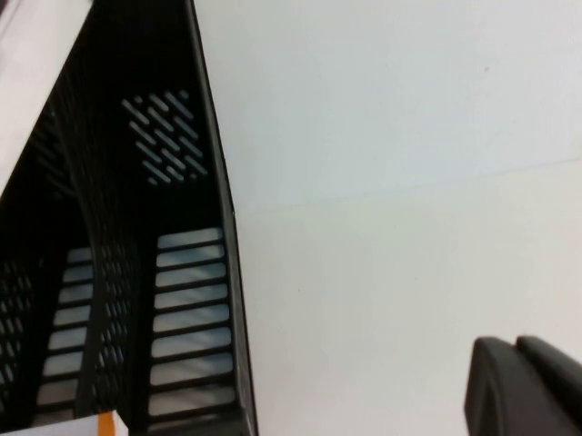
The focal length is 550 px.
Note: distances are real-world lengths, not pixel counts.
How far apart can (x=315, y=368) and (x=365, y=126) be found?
211 mm

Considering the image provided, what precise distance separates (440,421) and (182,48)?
30.9cm

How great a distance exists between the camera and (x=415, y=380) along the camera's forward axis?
380 millimetres

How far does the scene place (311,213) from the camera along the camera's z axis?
50.8cm

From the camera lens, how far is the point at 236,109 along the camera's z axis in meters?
0.450

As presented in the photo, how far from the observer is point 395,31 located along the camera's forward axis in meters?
0.424

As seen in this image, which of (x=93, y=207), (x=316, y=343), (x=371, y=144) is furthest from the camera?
(x=371, y=144)

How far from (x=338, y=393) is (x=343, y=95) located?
0.774 ft

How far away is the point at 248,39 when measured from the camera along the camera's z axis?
0.417 m

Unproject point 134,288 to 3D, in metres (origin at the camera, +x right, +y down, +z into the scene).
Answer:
(-0.117, 0.044, 0.419)

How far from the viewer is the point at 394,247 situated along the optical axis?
470 millimetres

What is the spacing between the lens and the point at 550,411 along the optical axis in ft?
0.277

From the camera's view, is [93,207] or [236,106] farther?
[236,106]

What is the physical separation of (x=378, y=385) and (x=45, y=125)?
311 millimetres

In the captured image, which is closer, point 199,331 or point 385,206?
point 199,331

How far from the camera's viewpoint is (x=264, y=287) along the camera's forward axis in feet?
1.471

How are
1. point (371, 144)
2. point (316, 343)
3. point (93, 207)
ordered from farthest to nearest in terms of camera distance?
1. point (371, 144)
2. point (316, 343)
3. point (93, 207)

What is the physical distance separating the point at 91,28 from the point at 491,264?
0.348 meters

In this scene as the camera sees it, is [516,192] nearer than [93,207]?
No

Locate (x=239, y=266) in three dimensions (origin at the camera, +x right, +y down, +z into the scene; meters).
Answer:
(-0.042, 0.031, 0.462)

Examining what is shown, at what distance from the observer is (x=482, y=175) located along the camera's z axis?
20.79 inches

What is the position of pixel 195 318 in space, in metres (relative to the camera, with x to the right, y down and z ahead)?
(-0.073, 0.069, 0.428)

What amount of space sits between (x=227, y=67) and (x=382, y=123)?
14.1cm
